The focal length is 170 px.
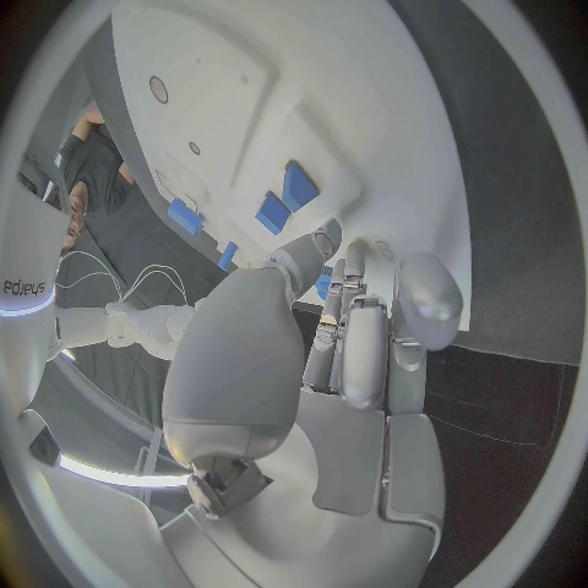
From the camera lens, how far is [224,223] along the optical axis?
0.711 feet

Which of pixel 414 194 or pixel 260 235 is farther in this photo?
pixel 260 235

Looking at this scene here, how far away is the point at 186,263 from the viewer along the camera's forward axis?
3.470ft

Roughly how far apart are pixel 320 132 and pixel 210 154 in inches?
3.82

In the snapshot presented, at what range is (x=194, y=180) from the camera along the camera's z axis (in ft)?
0.502

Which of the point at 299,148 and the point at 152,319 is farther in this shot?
the point at 152,319

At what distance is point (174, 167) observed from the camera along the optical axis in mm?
137

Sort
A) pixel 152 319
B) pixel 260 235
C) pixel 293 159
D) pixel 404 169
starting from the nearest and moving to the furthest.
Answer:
pixel 404 169 → pixel 293 159 → pixel 260 235 → pixel 152 319

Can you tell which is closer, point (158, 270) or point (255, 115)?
point (255, 115)

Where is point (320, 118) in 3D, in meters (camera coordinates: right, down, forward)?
(0.011, -0.068, 0.061)

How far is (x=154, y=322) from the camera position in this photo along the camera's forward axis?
0.324m

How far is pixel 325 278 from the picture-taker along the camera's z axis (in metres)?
0.181

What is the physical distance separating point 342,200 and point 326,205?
0.013m

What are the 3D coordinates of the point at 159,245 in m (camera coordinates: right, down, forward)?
(-1.033, -0.301, 0.965)

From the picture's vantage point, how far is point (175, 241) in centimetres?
102.1

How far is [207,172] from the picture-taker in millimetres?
130

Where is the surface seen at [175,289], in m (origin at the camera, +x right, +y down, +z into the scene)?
(-0.892, -0.035, 1.018)

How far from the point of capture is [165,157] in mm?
131

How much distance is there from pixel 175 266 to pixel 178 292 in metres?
0.153

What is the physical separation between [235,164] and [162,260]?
1294 millimetres

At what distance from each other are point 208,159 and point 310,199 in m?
0.099

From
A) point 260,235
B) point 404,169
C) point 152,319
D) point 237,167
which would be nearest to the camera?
point 404,169

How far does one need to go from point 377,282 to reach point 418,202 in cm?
8.7
